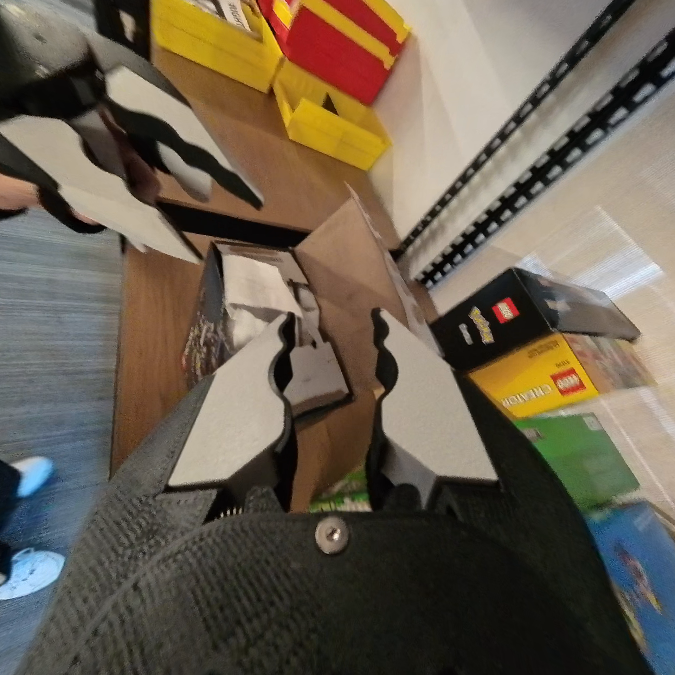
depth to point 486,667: 4 cm.
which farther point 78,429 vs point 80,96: Point 78,429.
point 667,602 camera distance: 21 cm.
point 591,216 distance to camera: 45 cm.
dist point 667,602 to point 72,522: 152 cm.
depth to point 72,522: 102 cm.
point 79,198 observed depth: 13 cm.
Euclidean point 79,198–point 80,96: 7 cm.
